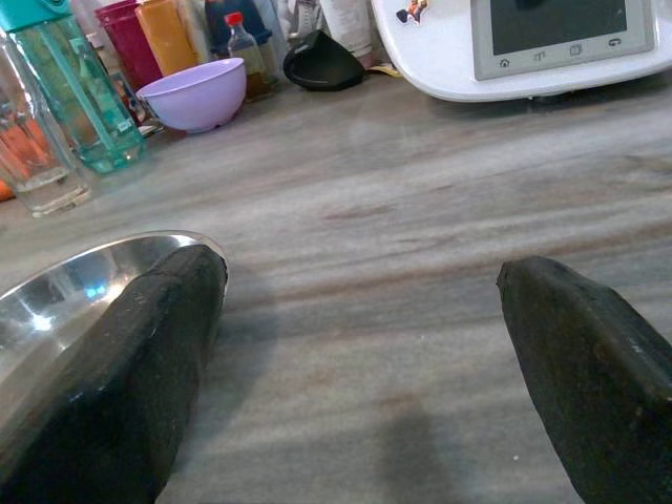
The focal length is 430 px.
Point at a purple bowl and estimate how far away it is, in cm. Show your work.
Position in the image: (194, 100)
Edge pixels: (155, 114), (246, 83)
Apparent span = √((246 − 155)² + (114 − 83)²) = 96 px
True span ≈ 11.3 cm
Depth = focal length × true span / apparent span = 430 × 11.3 / 96 = 50.6 cm
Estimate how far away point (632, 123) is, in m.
0.265
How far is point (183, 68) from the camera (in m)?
0.599
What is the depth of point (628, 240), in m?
0.181
